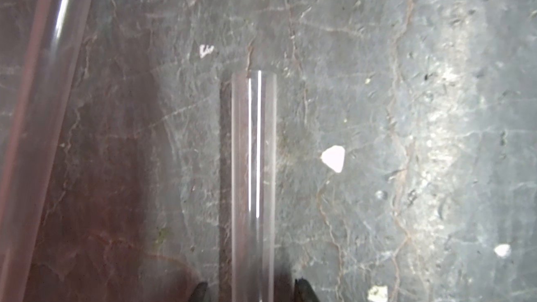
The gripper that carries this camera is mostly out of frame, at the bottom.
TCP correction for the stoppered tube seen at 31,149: 8.9 centimeters to the left / 3.4 centimeters up
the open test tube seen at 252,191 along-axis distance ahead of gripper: 2.0 centimeters
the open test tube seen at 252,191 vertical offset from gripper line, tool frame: 2.6 centimeters up
